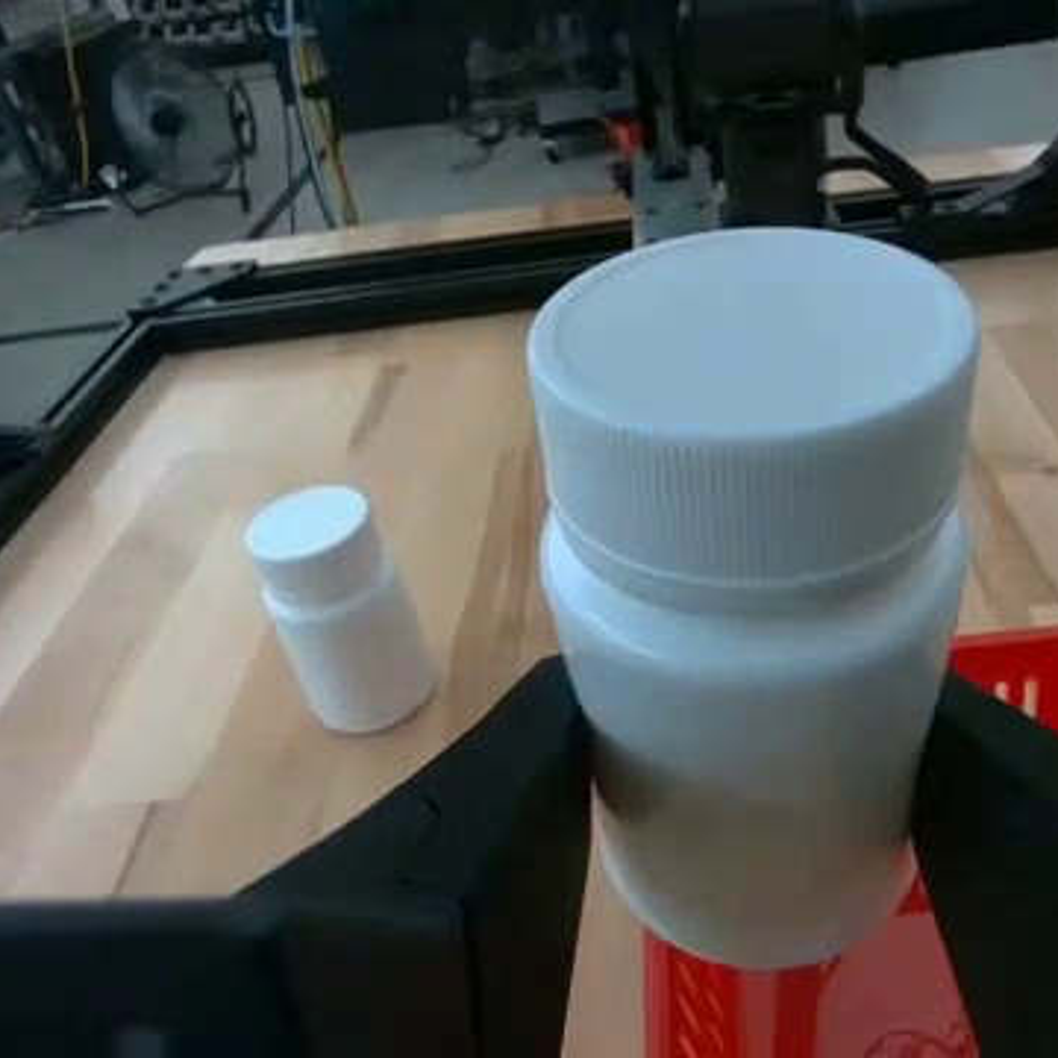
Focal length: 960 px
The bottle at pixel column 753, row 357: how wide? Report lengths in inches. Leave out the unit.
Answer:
1.3
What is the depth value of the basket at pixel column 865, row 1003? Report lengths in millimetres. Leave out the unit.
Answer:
213
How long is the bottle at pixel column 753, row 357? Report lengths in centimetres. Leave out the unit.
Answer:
7.4
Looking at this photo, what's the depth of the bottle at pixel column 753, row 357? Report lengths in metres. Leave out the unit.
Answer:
0.069
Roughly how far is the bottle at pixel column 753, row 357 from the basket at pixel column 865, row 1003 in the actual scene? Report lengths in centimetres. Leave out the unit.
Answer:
19.1
